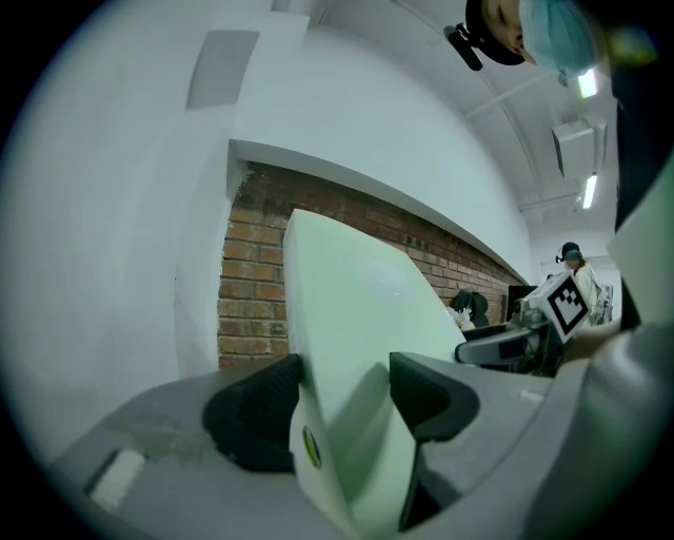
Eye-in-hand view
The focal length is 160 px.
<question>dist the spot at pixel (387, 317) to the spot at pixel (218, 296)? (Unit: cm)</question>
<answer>Approx. 48.8 centimeters</answer>
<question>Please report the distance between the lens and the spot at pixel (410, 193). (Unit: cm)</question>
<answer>Approx. 51.6 centimeters</answer>
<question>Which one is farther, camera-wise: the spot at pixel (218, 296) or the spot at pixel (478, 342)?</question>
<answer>The spot at pixel (218, 296)</answer>
